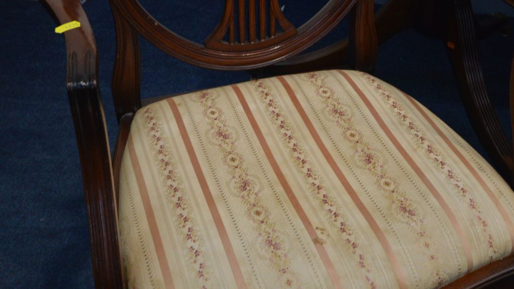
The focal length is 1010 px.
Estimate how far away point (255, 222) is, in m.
1.22
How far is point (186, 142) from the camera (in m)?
1.33
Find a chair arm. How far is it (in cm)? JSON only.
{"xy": [86, 125], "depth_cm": 107.5}
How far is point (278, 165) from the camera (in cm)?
130.3
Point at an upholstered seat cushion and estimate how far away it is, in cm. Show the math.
Location: (299, 208)
Endpoints: (120, 222), (511, 190)
Span in pixels = √((511 - 120)² + (222 - 190)²) = 392 px
Physical span ≈ 48.2 cm
Distance = focal length × physical span / span in pixels = 1010 × 48.2 / 392 = 124.2 cm
